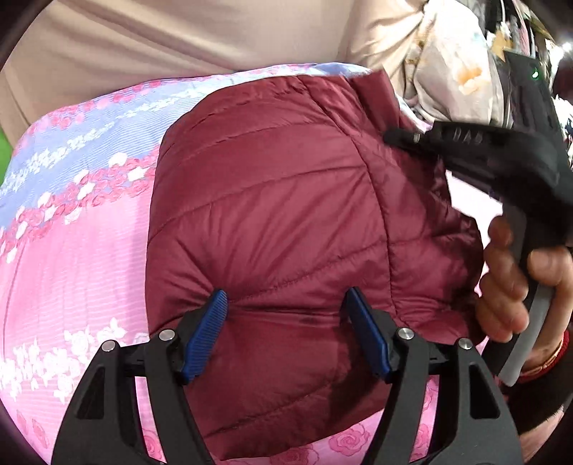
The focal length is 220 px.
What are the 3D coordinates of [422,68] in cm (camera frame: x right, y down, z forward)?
(39.5, -47.4, 40.4)

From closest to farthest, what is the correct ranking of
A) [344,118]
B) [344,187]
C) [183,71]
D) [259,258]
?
1. [259,258]
2. [344,187]
3. [344,118]
4. [183,71]

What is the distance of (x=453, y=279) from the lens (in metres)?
0.130

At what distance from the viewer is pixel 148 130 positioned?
1.018ft

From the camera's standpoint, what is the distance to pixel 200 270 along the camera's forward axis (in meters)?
0.116

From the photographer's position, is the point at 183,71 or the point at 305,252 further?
the point at 183,71

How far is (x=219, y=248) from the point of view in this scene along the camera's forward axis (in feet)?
0.389

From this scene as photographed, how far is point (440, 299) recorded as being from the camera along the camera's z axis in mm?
131

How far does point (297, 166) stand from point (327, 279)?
0.076m

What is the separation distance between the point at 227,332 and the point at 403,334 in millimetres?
86

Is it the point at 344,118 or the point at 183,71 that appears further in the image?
the point at 183,71

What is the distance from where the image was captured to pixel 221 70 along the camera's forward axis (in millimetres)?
435

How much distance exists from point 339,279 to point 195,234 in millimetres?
87

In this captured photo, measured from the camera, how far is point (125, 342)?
131mm

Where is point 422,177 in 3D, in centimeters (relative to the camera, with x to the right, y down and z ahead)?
(11.4, -4.6, 15.4)

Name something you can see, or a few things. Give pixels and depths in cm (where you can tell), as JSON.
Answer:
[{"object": "floral cloth", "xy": [455, 64]}, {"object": "maroon quilted puffer jacket", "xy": [271, 214], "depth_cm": 12.8}]

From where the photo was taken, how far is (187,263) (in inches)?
4.52

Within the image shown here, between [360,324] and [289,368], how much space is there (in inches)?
1.60
